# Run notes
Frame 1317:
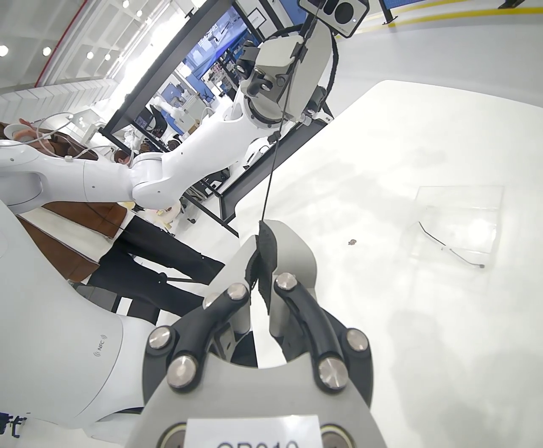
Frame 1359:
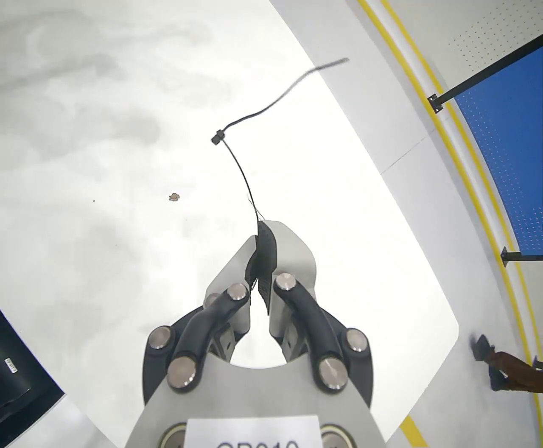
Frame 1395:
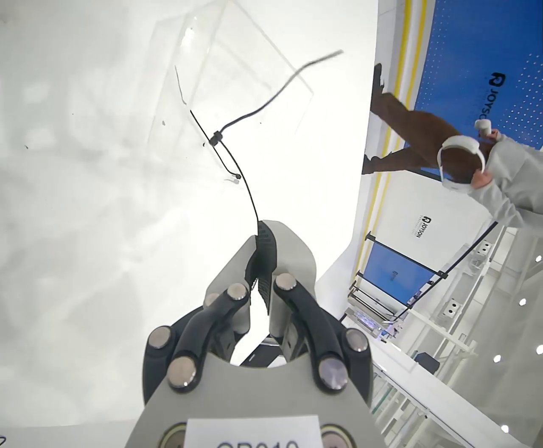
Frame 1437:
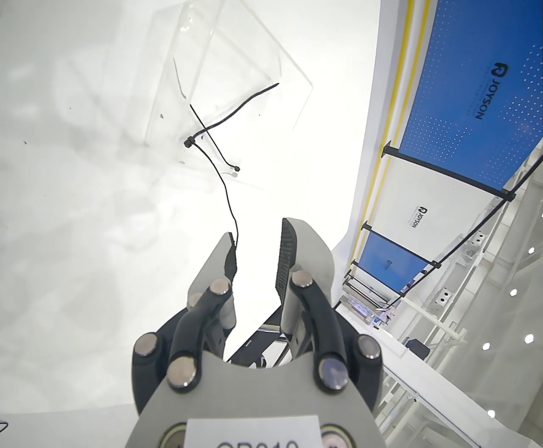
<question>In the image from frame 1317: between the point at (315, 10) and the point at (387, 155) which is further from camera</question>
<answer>The point at (387, 155)</answer>
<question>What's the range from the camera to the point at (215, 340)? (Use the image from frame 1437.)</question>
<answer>7.4 cm</answer>
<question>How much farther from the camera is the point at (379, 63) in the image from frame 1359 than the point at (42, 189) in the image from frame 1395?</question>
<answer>112.1 cm</answer>
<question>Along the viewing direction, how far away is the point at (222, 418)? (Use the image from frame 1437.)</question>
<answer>4.7 cm</answer>
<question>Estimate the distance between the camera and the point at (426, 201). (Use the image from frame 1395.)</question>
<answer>228.7 cm</answer>
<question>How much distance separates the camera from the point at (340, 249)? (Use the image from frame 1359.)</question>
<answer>35.6 cm</answer>
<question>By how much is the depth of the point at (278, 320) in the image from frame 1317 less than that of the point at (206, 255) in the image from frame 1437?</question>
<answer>17.1 cm</answer>
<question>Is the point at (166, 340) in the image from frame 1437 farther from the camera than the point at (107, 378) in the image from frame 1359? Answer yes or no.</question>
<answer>No</answer>
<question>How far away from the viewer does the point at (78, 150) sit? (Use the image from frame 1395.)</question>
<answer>12.4 cm</answer>
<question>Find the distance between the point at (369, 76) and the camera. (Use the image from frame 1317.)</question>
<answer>160.9 cm</answer>
